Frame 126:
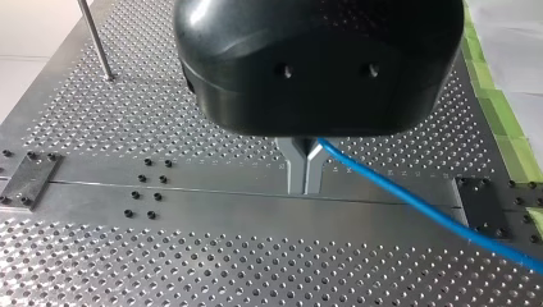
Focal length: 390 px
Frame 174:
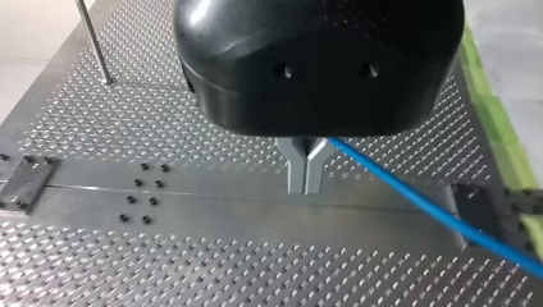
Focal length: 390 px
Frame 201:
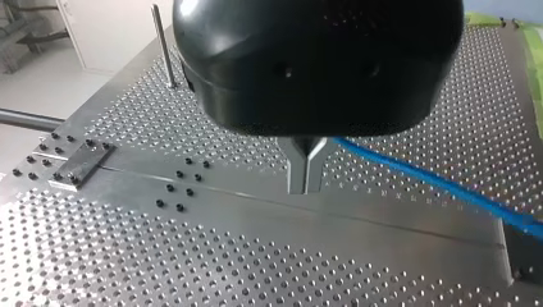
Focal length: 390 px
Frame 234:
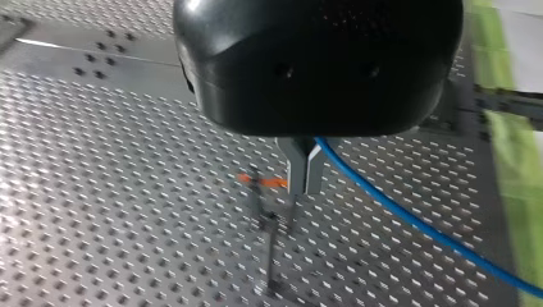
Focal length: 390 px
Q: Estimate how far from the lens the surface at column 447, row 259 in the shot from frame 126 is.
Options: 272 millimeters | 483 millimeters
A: 483 millimeters
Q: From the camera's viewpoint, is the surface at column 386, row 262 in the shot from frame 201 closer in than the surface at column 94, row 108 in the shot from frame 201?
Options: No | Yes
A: Yes
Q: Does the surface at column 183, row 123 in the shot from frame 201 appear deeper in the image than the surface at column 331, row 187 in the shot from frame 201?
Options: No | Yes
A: Yes
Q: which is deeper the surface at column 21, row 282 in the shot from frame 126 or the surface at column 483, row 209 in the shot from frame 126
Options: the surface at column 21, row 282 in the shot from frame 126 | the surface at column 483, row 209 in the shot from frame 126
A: the surface at column 483, row 209 in the shot from frame 126
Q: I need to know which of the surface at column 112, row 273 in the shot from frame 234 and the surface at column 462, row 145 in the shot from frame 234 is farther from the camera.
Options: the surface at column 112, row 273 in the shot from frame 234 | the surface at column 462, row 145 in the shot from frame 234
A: the surface at column 462, row 145 in the shot from frame 234
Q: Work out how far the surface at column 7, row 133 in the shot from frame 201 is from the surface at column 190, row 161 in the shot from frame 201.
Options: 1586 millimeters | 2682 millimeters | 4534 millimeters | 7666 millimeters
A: 1586 millimeters
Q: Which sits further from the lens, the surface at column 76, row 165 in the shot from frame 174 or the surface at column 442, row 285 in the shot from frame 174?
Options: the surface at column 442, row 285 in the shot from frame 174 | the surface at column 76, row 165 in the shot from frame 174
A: the surface at column 76, row 165 in the shot from frame 174
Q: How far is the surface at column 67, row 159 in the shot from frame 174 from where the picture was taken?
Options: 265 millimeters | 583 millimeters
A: 583 millimeters
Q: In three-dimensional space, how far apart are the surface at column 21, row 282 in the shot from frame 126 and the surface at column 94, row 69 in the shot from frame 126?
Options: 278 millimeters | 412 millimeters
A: 412 millimeters
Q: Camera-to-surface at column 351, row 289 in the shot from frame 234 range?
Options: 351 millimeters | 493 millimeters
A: 351 millimeters
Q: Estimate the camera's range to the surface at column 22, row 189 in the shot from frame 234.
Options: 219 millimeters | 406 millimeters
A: 406 millimeters
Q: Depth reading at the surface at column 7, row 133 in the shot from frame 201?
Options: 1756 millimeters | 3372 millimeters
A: 1756 millimeters
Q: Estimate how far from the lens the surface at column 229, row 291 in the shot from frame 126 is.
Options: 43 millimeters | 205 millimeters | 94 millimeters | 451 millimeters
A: 451 millimeters
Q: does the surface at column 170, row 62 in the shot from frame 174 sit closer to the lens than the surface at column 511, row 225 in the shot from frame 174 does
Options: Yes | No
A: No
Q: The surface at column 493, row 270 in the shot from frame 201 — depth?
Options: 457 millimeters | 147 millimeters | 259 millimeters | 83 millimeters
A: 457 millimeters
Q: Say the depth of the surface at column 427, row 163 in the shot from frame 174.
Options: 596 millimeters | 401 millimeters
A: 596 millimeters
